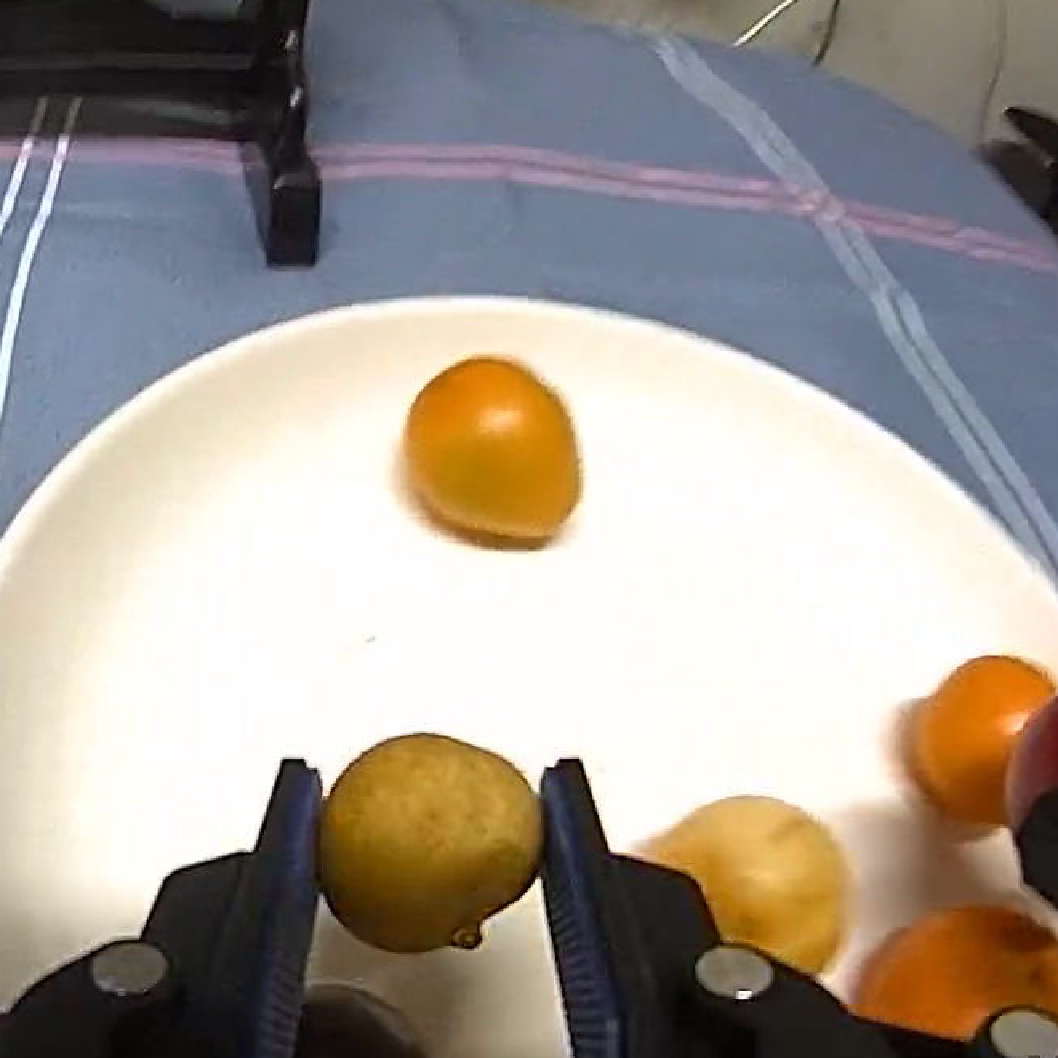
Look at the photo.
Which half of the picture would contain the pale yellow fruit at [756, 881], left or right, after a flip that keeps the left and right edges where they are?
=> Right.
If the arm drove the camera straight at either of the lone orange fruit at [492, 452] or the pale yellow fruit at [756, 881] at the same speed, which would leave less time to stop before impact?
=> The pale yellow fruit.
Where should a highlight box go to cover the white plate at [108, 545], left or right?
=> Left.
With a horizontal ruler's zero at the left edge of the photo, which has the larger reading, the pale yellow fruit at [756, 881] or the small yellow-brown fruit at [431, 844]?
=> The pale yellow fruit.
If the white plate at [108, 545] must end up exactly halfway across the photo, which way does it travel, right or left?
=> Right.
